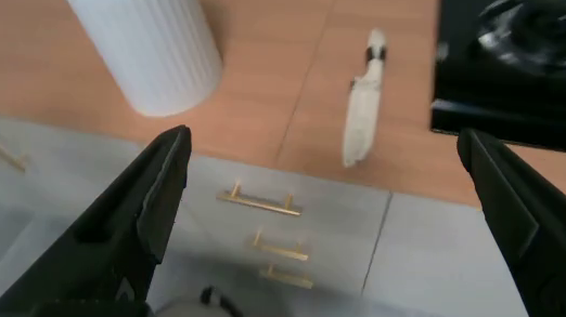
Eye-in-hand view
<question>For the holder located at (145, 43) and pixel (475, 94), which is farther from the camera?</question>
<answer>Pixel (475, 94) is the more distant one.</answer>
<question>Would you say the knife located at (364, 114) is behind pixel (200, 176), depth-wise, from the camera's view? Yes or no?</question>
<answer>no</answer>
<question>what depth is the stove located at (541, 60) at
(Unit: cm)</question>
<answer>50.1 cm from the camera.</answer>
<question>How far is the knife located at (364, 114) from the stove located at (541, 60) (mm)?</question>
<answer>About 289 mm apart.</answer>
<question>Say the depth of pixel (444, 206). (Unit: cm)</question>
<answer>Close to 43.8 cm.</answer>
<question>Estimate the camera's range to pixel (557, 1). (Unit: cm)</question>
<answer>53.9 cm.</answer>
